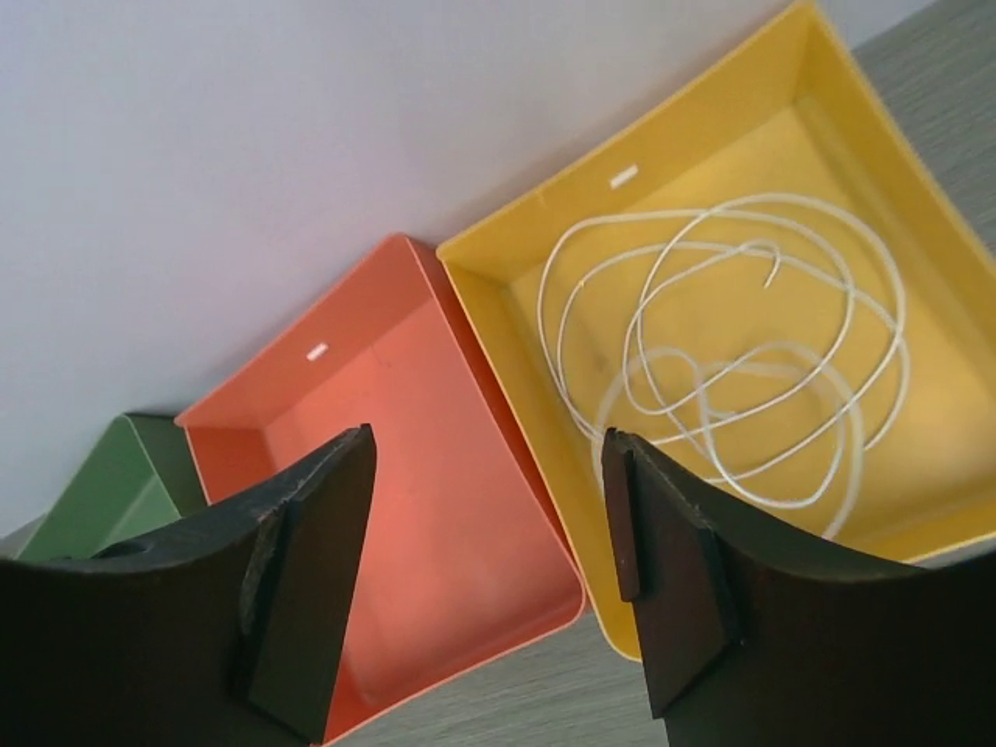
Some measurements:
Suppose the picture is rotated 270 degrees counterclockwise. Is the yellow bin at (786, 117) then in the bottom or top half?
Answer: bottom
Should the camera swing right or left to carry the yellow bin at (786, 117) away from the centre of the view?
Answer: left
